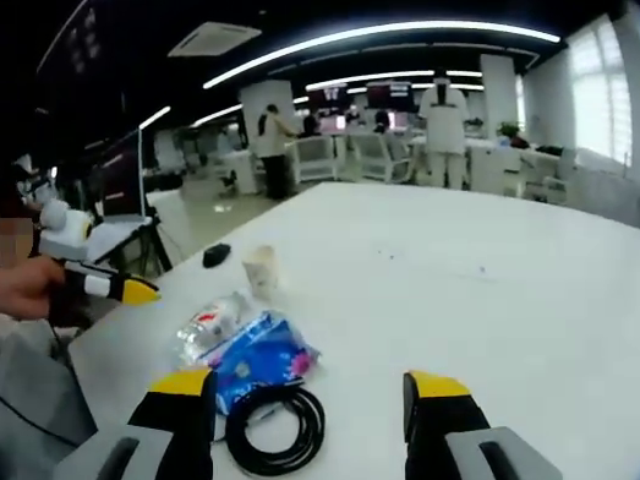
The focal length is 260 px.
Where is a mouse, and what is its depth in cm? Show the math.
Pixel: (215, 252)
Edges: (201, 262), (230, 248)
Apparent size = √((230 − 201)² + (262 − 248)²) = 32 px
Physical size ≈ 8.4 cm
Distance from the camera = focal length × physical size ÷ apparent size = 260 × 8.4 ÷ 32 = 68.2 cm
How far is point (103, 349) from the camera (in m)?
0.38
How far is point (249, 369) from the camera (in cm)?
29.8
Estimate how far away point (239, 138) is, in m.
4.99
